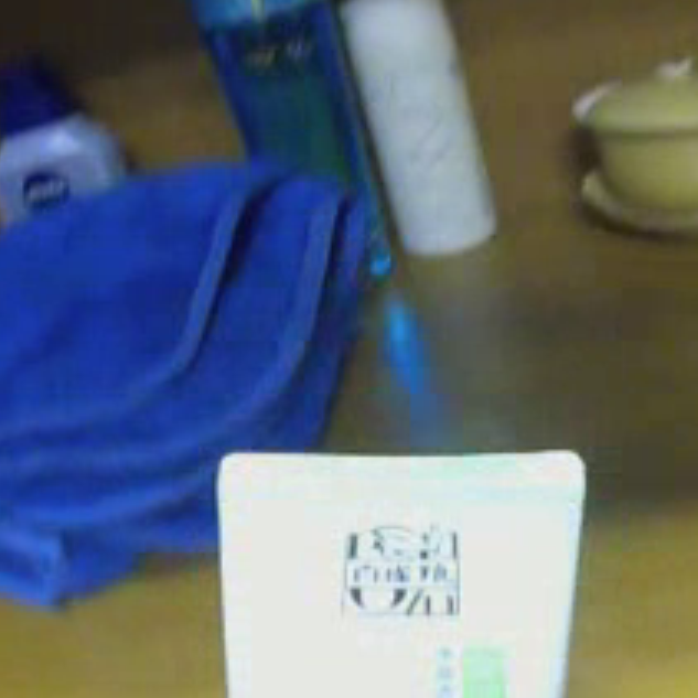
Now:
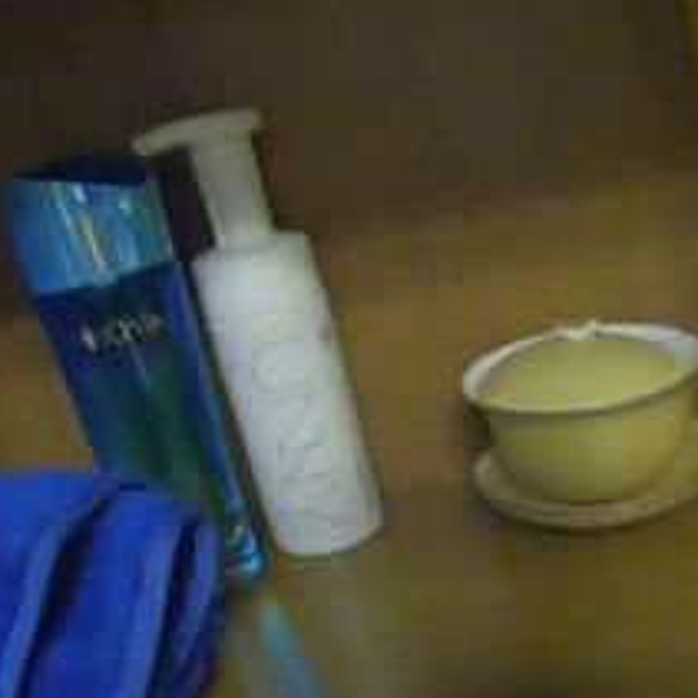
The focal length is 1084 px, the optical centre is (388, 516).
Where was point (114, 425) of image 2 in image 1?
[270, 131]
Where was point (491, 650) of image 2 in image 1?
[590, 330]
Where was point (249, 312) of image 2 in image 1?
[388, 47]
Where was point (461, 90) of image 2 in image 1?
out of view
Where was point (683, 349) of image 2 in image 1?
out of view
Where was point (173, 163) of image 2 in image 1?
out of view
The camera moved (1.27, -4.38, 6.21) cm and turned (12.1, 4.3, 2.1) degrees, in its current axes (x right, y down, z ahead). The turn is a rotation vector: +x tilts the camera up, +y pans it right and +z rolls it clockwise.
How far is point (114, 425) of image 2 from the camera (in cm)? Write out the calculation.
In image 1: (270, 131)
Lens distortion: too large to triangulate
Depth by eye ≈ 35.6 cm
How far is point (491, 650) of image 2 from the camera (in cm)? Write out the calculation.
In image 1: (590, 330)
Lens distortion: too large to triangulate
Depth by eye ≈ 31.9 cm
